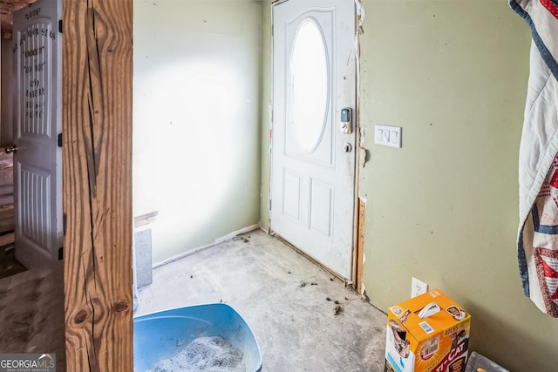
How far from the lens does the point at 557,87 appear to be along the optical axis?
3.74ft

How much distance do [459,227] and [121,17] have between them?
1.62 meters

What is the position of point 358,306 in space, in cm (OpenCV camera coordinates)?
(50, 75, 217)

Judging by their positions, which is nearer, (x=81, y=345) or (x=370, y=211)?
(x=81, y=345)

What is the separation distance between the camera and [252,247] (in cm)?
296

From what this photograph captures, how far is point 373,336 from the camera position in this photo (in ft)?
6.20

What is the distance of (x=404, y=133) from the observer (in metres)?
1.84

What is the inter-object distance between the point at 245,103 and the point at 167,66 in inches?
29.6

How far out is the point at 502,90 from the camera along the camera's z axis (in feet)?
4.63

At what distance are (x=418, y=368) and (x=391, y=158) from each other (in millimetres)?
1038

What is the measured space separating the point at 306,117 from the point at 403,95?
3.01ft

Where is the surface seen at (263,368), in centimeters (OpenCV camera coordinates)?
(-7, 88, 168)

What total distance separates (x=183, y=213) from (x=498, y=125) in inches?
85.5

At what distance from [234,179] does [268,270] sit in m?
0.89

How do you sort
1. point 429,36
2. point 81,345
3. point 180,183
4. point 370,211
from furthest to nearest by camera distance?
point 180,183, point 370,211, point 429,36, point 81,345

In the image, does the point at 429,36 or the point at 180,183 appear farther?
the point at 180,183

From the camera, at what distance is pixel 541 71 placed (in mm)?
1183

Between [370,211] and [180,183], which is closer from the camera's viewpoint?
[370,211]

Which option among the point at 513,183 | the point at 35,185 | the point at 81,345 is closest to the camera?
the point at 81,345

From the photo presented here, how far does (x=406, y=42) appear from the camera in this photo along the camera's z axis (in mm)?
1779

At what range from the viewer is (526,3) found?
3.96 feet

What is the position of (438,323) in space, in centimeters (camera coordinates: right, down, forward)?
(67, 57, 144)

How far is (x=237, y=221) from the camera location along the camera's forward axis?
10.3ft
